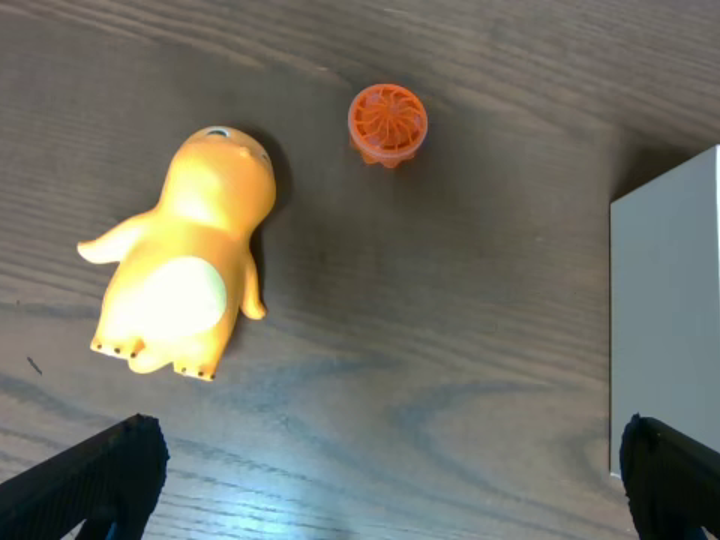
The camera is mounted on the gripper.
fingertips to the yellow duck-like toy, forward component along the approach axis only?
a: 27.2 cm
b: 14.2 cm
Answer: b
Left or right of the gripper: the yellow duck-like toy?
a: left
b: right
Answer: a
